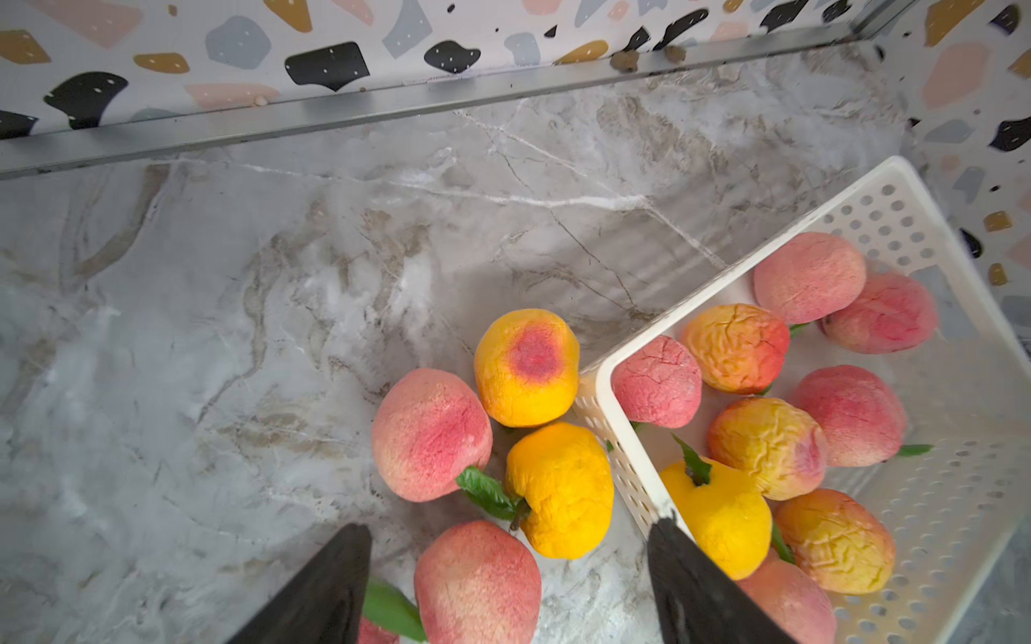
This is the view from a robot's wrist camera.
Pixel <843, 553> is 5.6 cm above the work surface.
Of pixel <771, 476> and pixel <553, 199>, pixel <771, 476> is higher.
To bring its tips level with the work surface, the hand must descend 16.1 cm.
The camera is 26.0 cm above the work surface.
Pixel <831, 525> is 5.0 cm above the work surface.
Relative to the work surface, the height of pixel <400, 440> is 6.3 cm.
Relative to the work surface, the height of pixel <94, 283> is 0.0 cm.
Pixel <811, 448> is 6.5 cm above the work surface.
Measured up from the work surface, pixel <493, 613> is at 7.0 cm.
